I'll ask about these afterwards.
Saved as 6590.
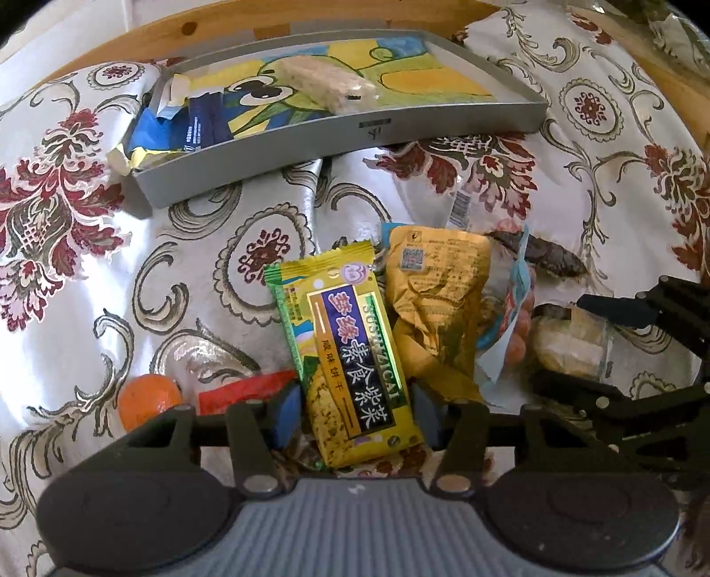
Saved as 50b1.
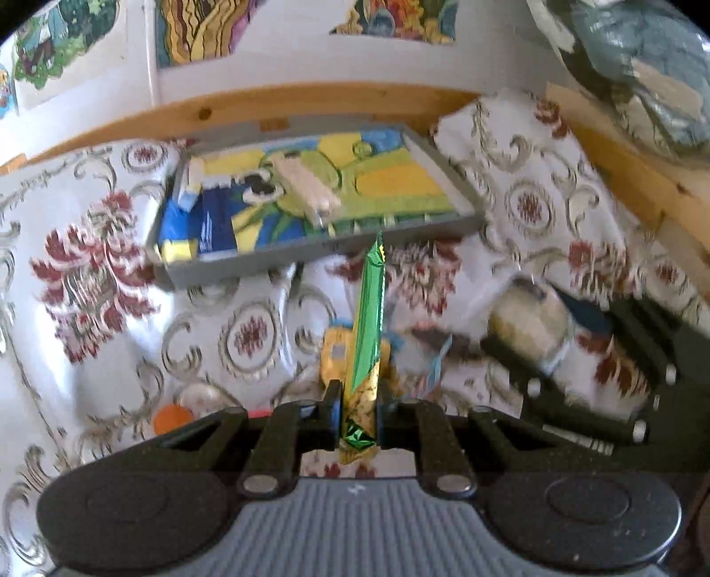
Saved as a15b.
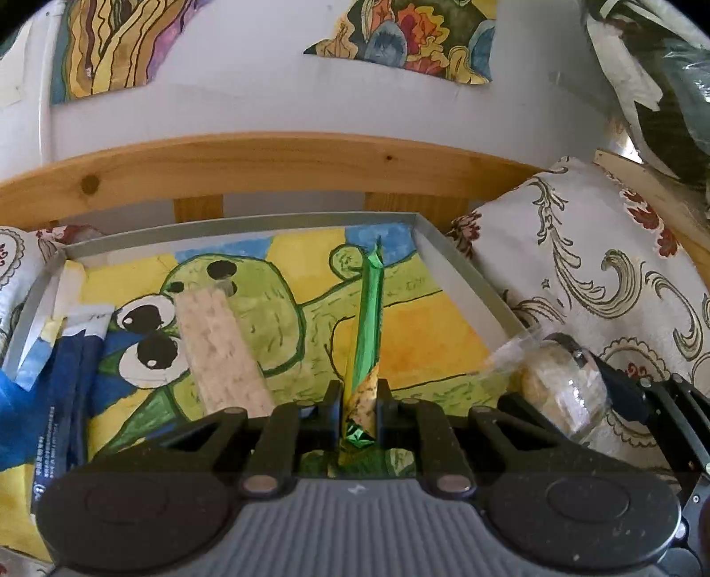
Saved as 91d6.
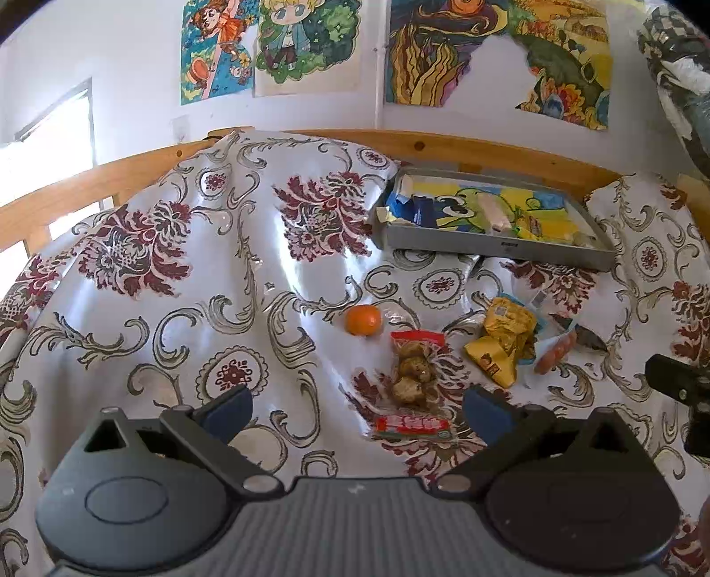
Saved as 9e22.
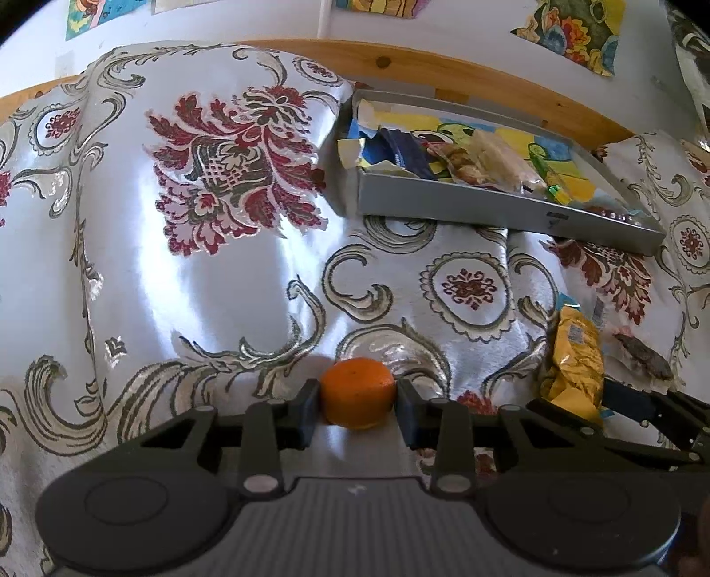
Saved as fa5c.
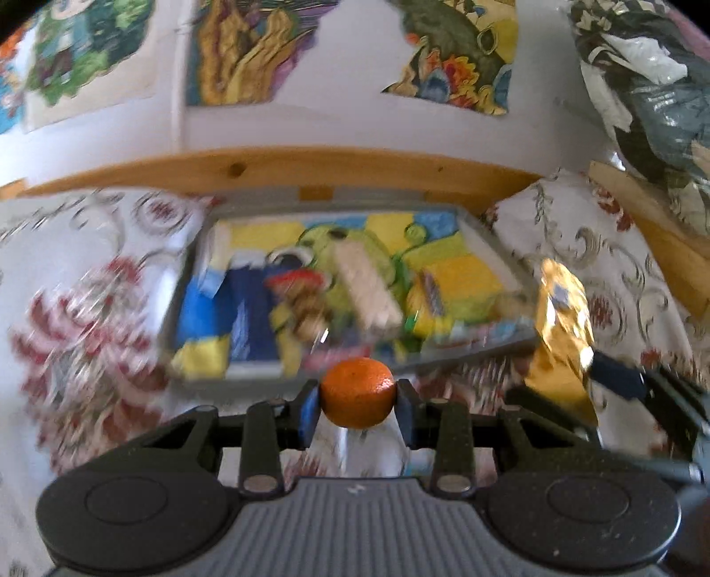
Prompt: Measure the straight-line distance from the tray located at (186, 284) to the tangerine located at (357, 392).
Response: 23.3 centimetres.

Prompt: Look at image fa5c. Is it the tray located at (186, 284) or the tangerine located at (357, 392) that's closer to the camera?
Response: The tangerine.

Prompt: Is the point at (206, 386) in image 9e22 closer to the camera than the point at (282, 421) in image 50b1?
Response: No.

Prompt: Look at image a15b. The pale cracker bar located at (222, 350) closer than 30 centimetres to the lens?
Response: Yes.

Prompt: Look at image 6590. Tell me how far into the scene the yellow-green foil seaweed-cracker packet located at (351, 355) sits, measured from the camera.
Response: 15.3 centimetres.

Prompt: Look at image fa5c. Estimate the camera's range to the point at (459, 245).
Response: 44.0 centimetres.

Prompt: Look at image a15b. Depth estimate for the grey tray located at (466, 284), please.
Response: 26.0 centimetres.

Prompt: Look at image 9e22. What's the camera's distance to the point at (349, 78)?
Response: 37.5 centimetres.

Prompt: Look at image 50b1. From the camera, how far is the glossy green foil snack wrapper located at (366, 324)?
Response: 13.9 centimetres.

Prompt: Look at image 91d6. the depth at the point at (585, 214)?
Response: 47.5 centimetres.

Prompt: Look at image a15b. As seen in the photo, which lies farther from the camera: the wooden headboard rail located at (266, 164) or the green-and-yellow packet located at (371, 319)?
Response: The wooden headboard rail.

